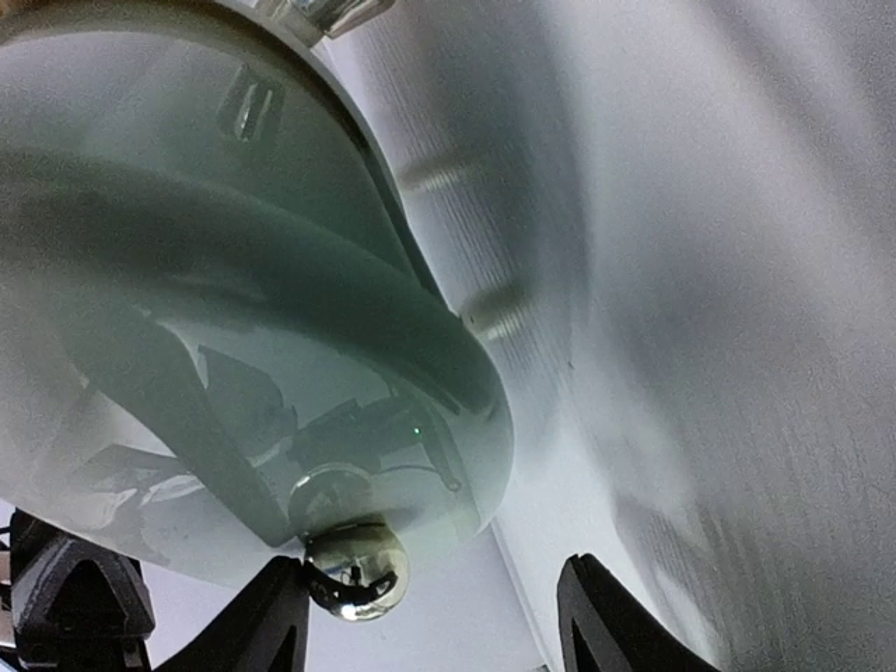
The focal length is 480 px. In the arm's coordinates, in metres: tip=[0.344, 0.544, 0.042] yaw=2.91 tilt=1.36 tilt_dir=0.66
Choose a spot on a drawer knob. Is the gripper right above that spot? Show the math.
Drawer knob: pixel (357, 567)
Spot straight below the gripper: (619, 507)
Error right in the picture ≈ -0.010 m
Error up in the picture ≈ 0.007 m, after correcting for the viewing angle (in raw pixels, the point is below the landing spot)
Picture right, in the arm's axes = (cos(yaw), sin(yaw)) = (cos(2.91), sin(2.91)) = (-0.973, 0.230)
Picture up, in the arm's axes = (-sin(yaw), cos(yaw)) = (-0.230, -0.973)
Move = error right × picture right + error up × picture up = -0.010 × (-0.973, 0.230) + 0.007 × (-0.230, -0.973) = (0.008, -0.009) m
Goal = tip + move = (0.344, 0.544) + (0.008, -0.009) = (0.352, 0.535) m
Length of the move = √(0.008² + (-0.009)²) = 0.012 m
Lined up (within 0.02 m)? 0.012 < 0.02, so yes
